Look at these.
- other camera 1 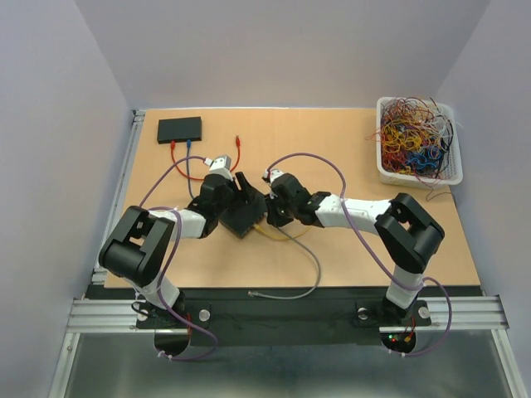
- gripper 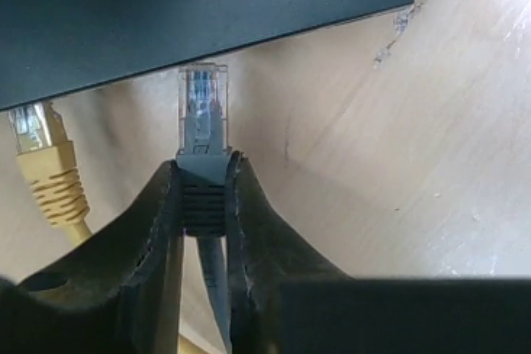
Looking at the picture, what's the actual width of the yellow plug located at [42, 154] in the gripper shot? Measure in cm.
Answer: 1.4 centimeters
